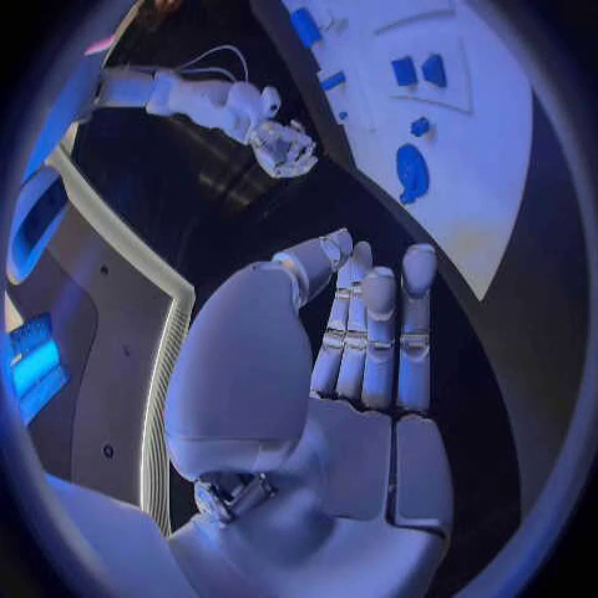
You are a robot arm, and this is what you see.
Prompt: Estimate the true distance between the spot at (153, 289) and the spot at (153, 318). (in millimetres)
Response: 249 millimetres

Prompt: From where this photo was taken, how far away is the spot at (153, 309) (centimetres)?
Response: 136.0 centimetres

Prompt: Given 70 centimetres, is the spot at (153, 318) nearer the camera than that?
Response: no

